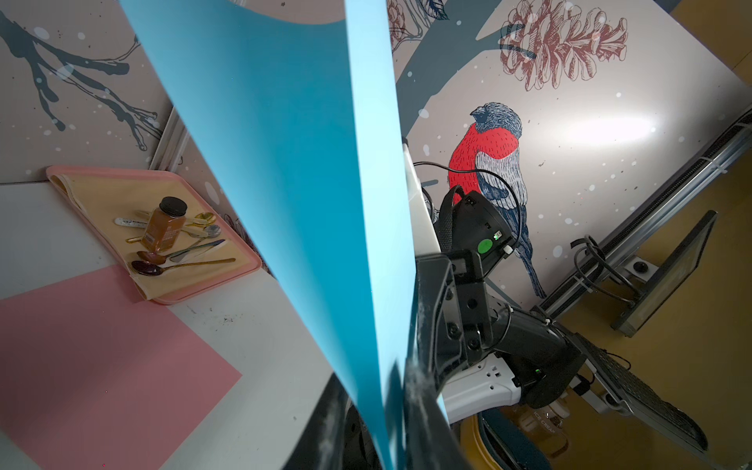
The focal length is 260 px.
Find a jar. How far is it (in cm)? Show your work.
Location: (168, 216)
Edges: (151, 251), (178, 198)
Size in the image = sqrt((178 - 151)^2 + (251 - 198)^2) = 59 px
Actual size: about 11.4 cm
Depth = focal length * actual size / size in the image = 260 * 11.4 / 59 = 50.2 cm
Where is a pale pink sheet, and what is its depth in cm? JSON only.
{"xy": [113, 379], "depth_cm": 35.9}
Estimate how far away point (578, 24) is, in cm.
52.3
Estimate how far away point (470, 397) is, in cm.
36.2
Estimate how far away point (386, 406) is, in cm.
7.7
